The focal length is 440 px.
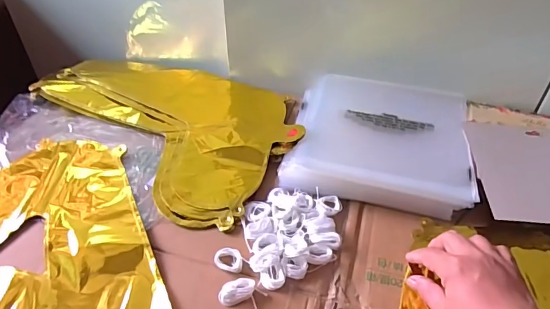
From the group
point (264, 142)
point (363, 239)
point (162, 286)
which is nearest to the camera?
point (162, 286)

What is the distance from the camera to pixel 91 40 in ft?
2.932

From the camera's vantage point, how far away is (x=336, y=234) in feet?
1.544

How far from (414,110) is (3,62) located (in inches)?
41.04

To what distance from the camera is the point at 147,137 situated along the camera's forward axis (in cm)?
60.7

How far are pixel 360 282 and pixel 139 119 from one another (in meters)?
0.390

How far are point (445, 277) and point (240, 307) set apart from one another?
192mm

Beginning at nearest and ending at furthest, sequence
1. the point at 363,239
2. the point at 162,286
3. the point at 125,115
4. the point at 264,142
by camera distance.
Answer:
the point at 162,286 → the point at 363,239 → the point at 264,142 → the point at 125,115

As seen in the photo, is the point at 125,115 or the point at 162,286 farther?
the point at 125,115

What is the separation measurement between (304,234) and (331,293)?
0.231 ft

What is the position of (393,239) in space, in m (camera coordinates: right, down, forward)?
(0.133, 0.094, 0.485)

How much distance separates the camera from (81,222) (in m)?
0.489

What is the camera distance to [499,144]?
0.565 m

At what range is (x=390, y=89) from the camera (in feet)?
2.157

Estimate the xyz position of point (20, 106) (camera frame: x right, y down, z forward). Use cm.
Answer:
(-38.1, -7.2, 65.1)

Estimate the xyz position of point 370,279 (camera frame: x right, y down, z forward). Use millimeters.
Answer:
(99, 128, 448)

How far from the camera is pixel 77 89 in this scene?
67.6 cm

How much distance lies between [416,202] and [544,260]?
14.3cm

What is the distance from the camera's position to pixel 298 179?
517 mm

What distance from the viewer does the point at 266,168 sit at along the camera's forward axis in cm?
54.9

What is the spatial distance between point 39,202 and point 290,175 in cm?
30.0

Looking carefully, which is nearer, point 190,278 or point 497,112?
point 190,278

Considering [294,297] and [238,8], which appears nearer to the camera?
[294,297]
